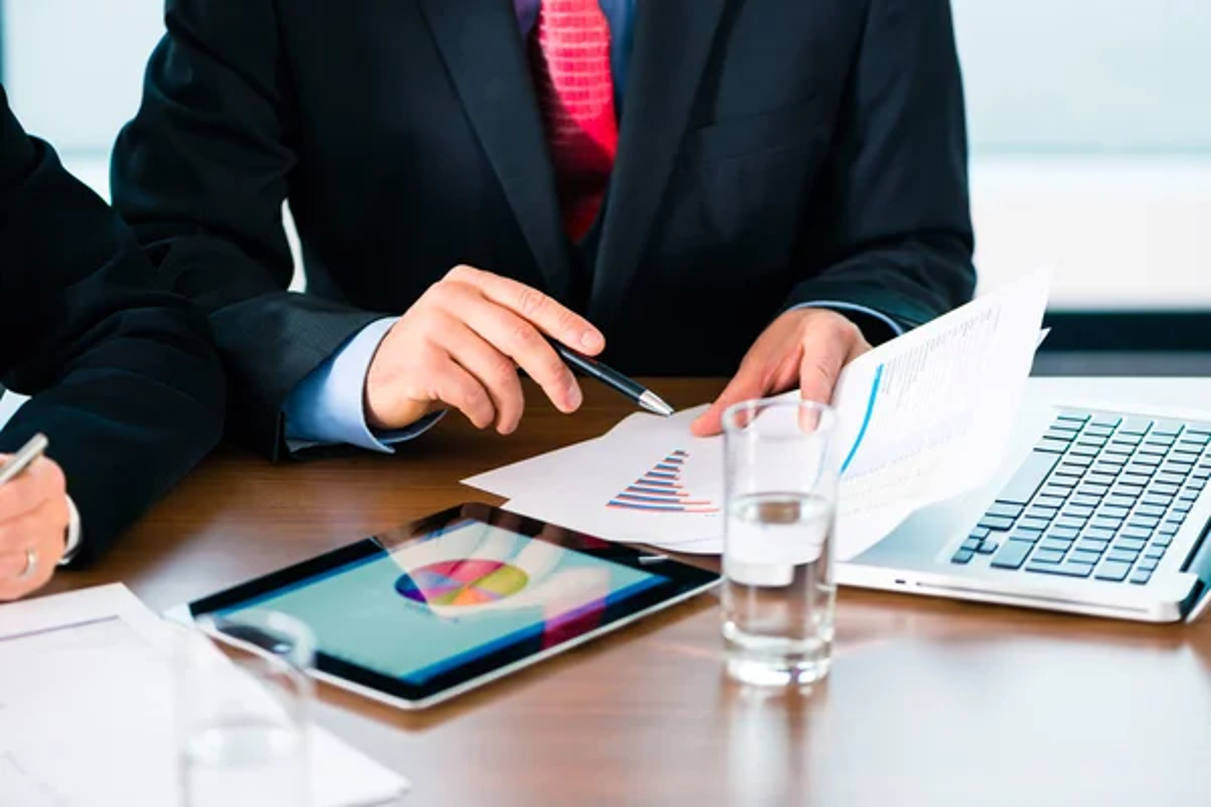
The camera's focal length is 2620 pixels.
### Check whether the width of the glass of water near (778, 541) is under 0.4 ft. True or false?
True

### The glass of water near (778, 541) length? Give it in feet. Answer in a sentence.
In real life, the glass of water near (778, 541) is about 0.5 ft long.

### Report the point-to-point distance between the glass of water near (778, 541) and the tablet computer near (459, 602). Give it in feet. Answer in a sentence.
The straight-line distance between the glass of water near (778, 541) and the tablet computer near (459, 602) is 0.6 ft.

